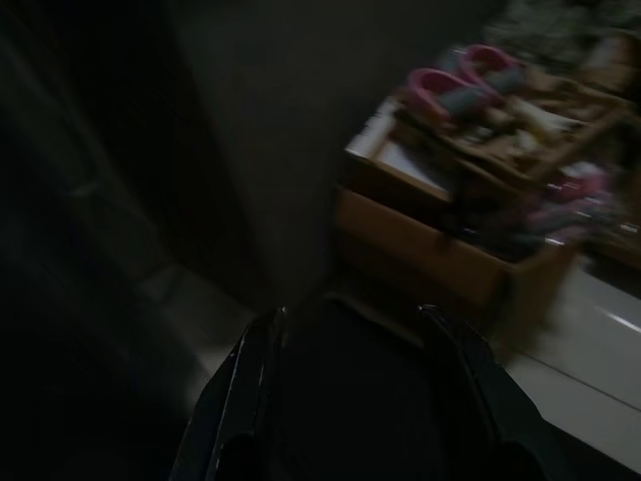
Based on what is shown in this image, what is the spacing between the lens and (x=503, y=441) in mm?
64

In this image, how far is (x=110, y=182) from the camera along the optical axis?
0.81 metres

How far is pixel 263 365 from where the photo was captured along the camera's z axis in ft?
0.26

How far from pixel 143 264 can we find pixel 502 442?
0.89 meters

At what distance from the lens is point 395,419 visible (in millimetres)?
411

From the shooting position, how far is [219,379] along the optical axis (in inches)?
3.10

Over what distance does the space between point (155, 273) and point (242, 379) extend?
2.881ft

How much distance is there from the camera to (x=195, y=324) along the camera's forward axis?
0.80 m

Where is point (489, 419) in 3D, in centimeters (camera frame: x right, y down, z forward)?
(2.8, 3.1, 6.8)

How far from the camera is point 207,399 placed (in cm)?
7.5

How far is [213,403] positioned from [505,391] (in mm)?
53

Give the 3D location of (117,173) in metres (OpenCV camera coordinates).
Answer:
(-0.409, -0.125, 0.817)

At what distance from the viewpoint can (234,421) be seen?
0.221 ft
